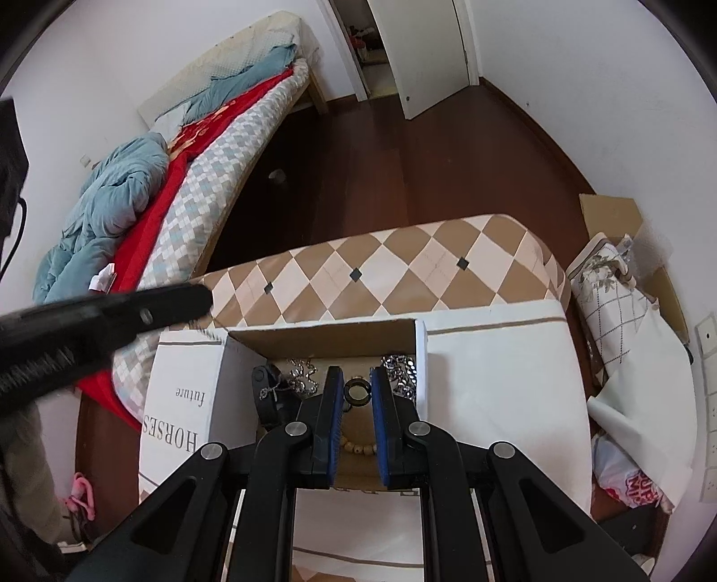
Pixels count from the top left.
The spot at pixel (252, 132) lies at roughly 78.1cm from the camera.
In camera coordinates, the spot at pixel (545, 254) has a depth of 27.9cm.
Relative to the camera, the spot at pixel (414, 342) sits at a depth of 23.0cm.
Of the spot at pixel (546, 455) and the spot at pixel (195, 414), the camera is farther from the spot at pixel (195, 414).
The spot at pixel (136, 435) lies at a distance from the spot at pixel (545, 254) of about 138.6cm.
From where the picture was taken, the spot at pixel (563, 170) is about 83.9cm away.
